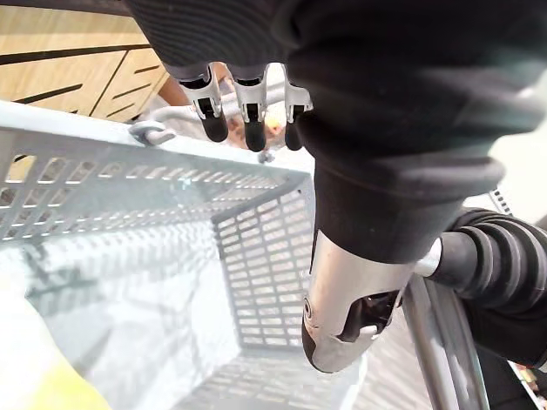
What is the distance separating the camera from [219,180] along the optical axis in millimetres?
272

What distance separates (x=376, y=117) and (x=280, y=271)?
34.4 centimetres

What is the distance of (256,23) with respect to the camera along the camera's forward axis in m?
0.066

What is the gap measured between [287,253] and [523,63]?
13.47 inches

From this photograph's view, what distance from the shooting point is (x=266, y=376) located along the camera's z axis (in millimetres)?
331

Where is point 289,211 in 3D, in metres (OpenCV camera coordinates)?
(0.023, 0.010, 0.365)

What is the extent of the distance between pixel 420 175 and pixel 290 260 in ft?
1.067

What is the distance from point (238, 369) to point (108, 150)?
0.334 metres

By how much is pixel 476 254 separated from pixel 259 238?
0.293 metres

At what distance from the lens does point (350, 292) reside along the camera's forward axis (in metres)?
0.084

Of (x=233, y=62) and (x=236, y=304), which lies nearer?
(x=233, y=62)

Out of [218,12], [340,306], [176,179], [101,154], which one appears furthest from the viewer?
[176,179]

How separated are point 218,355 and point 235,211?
0.208 meters

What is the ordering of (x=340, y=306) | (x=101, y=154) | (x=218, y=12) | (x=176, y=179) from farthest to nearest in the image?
(x=176, y=179) → (x=101, y=154) → (x=340, y=306) → (x=218, y=12)

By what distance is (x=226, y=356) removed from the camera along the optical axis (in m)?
0.384

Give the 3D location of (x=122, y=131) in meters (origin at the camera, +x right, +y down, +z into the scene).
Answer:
(-0.085, -0.042, 0.153)

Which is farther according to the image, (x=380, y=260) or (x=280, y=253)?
(x=280, y=253)

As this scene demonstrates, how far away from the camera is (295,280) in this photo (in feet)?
1.202

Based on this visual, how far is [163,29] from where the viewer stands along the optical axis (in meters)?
0.078

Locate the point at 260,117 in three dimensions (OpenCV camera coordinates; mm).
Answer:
(-9, -60, 183)

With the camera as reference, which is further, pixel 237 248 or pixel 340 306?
pixel 237 248

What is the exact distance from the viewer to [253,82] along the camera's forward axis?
0.146 meters

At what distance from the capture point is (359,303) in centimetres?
8.5
